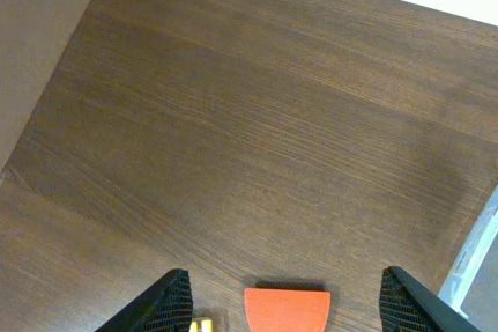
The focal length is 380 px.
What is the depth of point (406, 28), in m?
0.49
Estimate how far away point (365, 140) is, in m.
0.47
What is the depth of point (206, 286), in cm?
45.8
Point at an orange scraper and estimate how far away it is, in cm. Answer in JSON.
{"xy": [285, 311], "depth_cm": 42.4}
